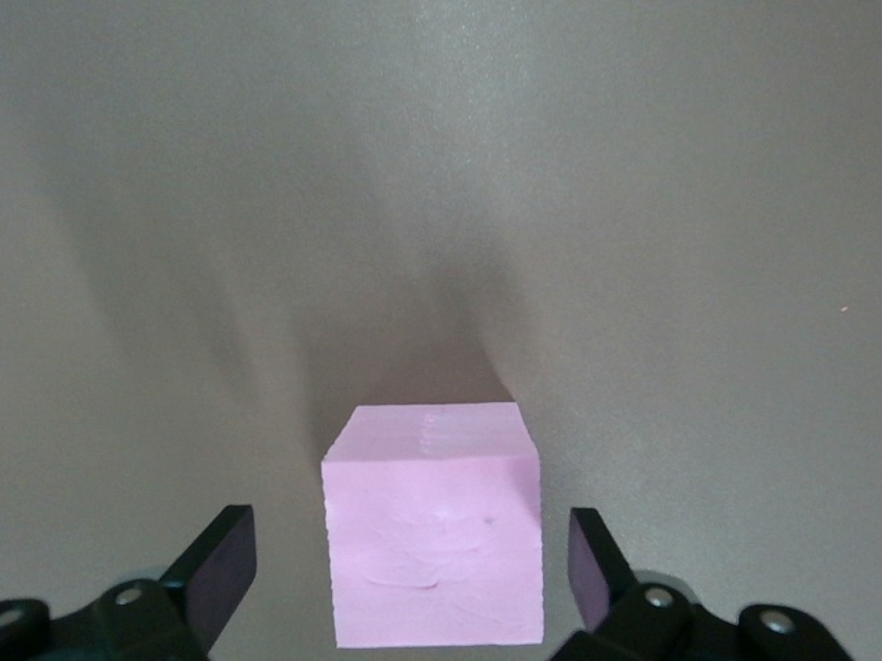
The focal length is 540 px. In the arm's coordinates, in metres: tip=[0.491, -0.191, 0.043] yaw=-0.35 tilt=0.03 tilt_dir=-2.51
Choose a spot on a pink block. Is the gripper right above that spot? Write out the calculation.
Pink block: at (433, 523)
Where the gripper would land: (411, 538)
Gap right in the picture ≈ 0.007 m
Gap up in the picture ≈ 0.010 m
Picture right, in the arm's axes = (cos(yaw), sin(yaw)) = (cos(-0.35), sin(-0.35)) = (0.939, -0.343)
Picture up, in the arm's axes = (-sin(yaw), cos(yaw)) = (0.343, 0.939)
Move = gap right · picture right + gap up · picture up = 0.007 · (0.939, -0.343) + 0.010 · (0.343, 0.939) = (0.010, 0.007) m
Target = tip + move = (0.491, -0.191) + (0.010, 0.007) = (0.501, -0.184) m
Length of the move = √(0.010² + 0.007²) = 0.012 m
Lined up (within 0.02 m)? 0.012 < 0.02, so yes
